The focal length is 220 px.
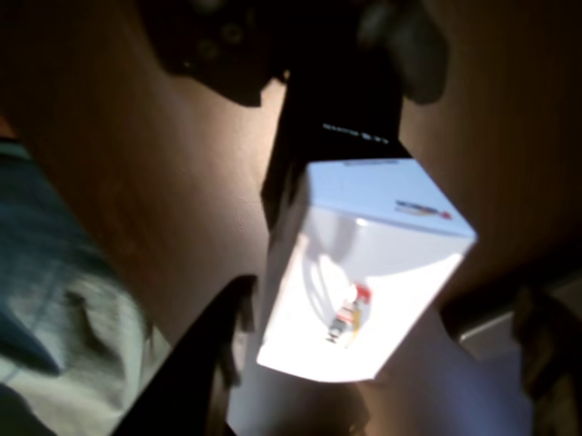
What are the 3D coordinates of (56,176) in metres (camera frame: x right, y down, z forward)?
(-0.120, -0.022, 0.117)

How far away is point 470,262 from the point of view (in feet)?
0.52

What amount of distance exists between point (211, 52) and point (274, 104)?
1.29 inches

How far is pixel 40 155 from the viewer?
0.364 feet

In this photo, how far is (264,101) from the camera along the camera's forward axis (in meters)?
0.10

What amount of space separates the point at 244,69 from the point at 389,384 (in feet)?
0.99

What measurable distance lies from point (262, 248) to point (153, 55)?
11.0cm

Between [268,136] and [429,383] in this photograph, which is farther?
[429,383]

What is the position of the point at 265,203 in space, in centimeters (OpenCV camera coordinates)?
(-1.1, -0.8, 12.9)

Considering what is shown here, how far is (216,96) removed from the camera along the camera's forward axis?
10.2cm

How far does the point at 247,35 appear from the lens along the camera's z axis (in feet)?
0.30

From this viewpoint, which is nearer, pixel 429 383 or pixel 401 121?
pixel 401 121

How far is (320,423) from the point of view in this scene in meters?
0.27

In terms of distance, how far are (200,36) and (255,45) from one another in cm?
2.3

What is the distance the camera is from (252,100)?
4.06 inches

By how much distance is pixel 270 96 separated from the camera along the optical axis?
0.10 meters

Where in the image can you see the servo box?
(364, 272)
